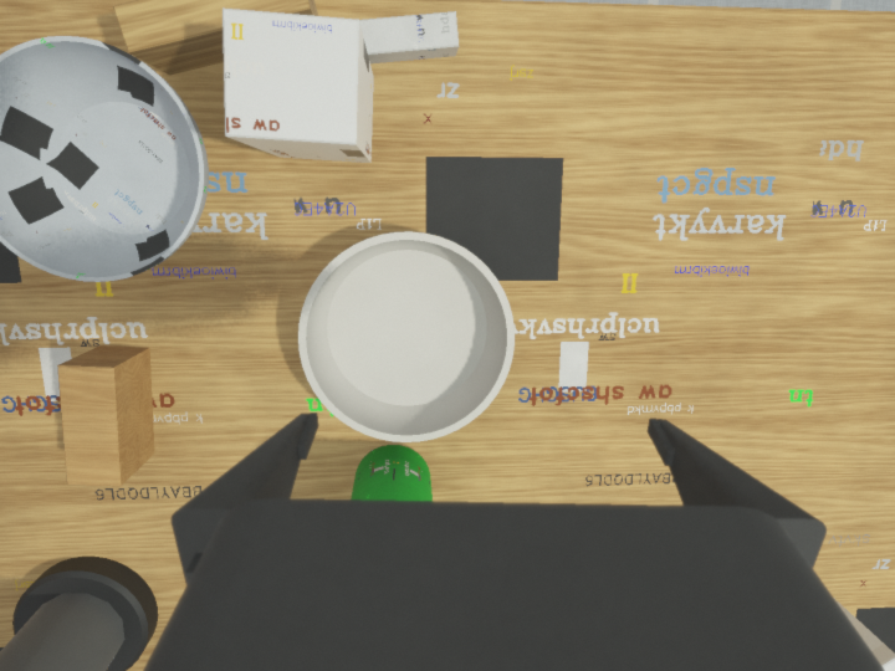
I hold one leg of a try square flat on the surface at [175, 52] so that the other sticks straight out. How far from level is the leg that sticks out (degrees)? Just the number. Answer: 0
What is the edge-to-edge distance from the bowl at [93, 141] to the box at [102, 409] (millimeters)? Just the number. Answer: 50
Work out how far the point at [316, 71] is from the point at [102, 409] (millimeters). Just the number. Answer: 232
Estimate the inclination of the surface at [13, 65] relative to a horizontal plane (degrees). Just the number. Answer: 82
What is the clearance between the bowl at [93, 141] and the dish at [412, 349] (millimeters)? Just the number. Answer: 71
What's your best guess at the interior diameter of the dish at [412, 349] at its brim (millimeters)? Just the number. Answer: 123
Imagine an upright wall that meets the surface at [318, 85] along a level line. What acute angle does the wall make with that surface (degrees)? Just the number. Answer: 90
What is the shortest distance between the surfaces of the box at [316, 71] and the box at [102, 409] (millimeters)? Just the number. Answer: 151
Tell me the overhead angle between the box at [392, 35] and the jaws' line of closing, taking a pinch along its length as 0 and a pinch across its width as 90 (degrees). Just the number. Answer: 7
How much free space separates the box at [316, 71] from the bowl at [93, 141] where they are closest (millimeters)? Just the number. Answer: 30
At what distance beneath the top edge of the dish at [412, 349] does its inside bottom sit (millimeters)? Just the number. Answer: 33
